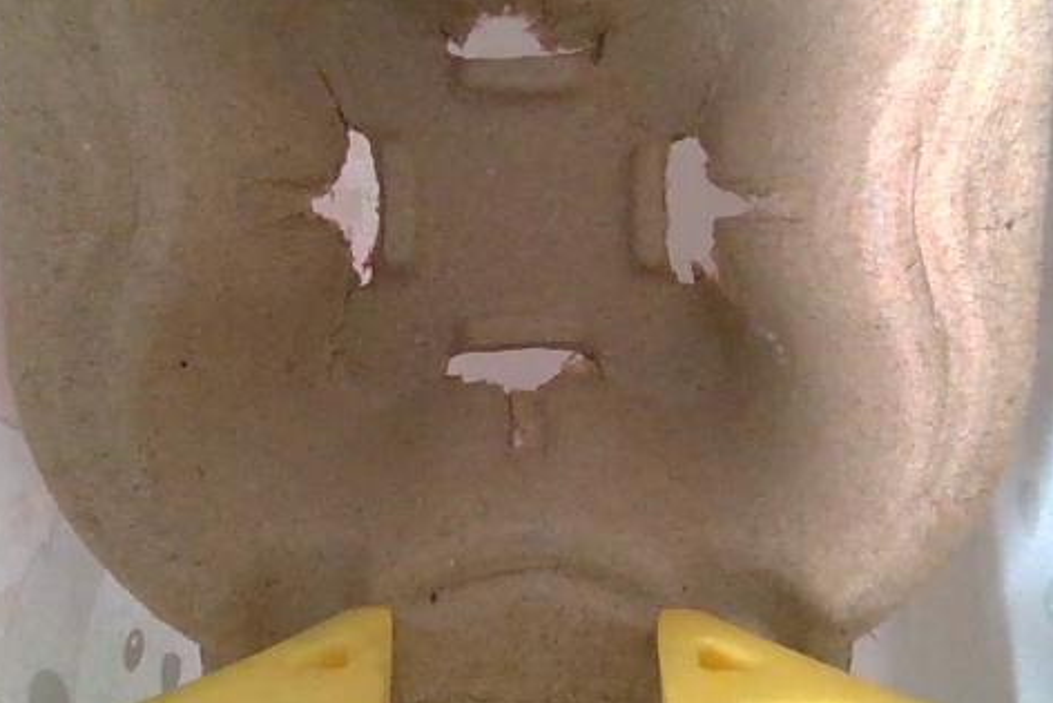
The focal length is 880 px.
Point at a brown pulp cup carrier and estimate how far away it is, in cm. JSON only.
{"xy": [523, 186], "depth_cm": 11.4}
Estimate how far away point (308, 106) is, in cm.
10.4
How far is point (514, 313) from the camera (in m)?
0.116
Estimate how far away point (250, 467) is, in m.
0.100
